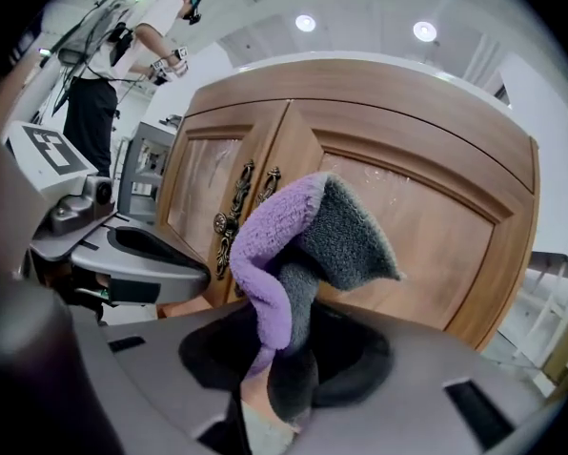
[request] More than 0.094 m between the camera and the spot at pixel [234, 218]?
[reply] yes
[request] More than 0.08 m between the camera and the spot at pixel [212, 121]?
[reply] yes
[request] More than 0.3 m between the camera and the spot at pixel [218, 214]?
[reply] no
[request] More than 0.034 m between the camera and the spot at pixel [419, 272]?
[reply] yes
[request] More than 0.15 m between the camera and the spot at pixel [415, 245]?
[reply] no
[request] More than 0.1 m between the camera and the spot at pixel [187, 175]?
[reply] yes
